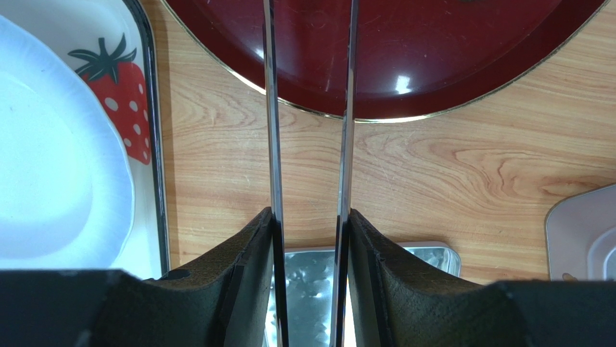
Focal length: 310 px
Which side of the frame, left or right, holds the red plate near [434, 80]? right
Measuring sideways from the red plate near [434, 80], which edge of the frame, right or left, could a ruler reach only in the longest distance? left
